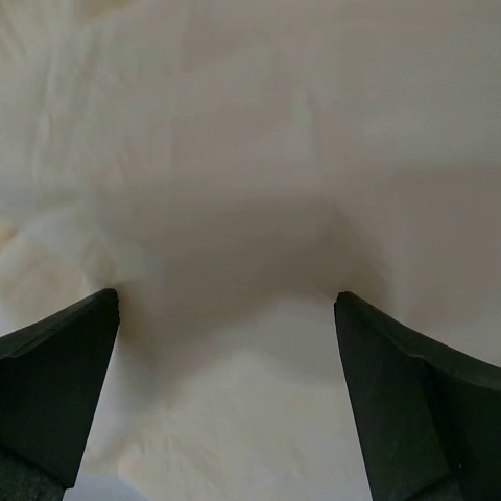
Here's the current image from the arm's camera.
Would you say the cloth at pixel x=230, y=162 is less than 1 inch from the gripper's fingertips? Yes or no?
no

